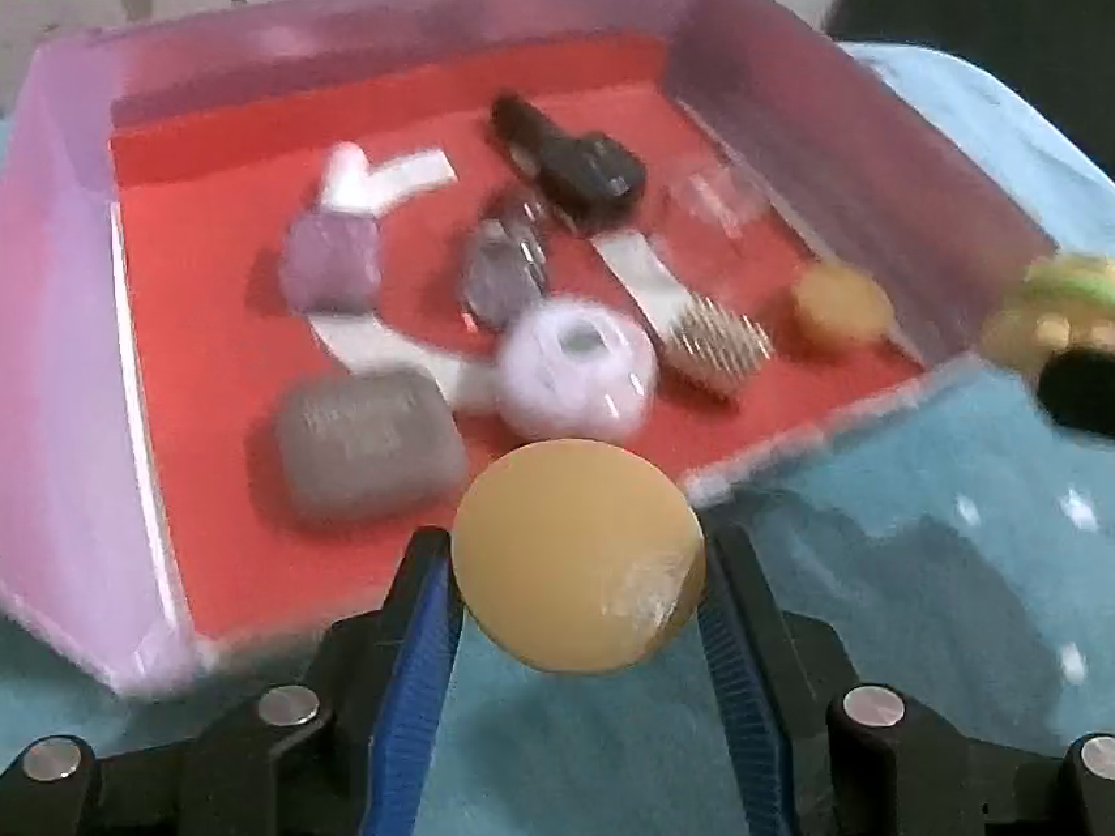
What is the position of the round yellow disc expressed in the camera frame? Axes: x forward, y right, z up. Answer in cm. (11.2, 0.1, -3.0)
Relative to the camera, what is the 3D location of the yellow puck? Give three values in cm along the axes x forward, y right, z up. (27.6, 9.4, 1.5)
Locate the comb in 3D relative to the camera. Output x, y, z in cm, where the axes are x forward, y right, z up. (25.1, 4.4, 0.1)
